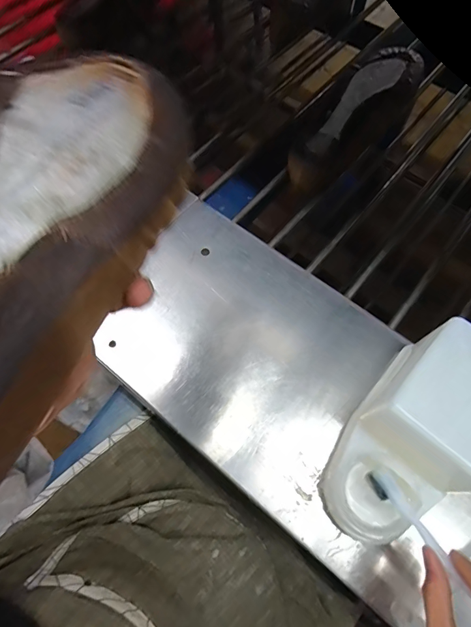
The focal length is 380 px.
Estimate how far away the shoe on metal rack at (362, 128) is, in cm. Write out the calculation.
Edges: (416, 52), (299, 192)
True size ≈ 27.6 cm
Size in pixels = √((416 - 299)² + (192 - 52)²) = 182 px
Depth = focal length × true size / size in pixels = 380 × 27.6 / 182 = 57.6 cm
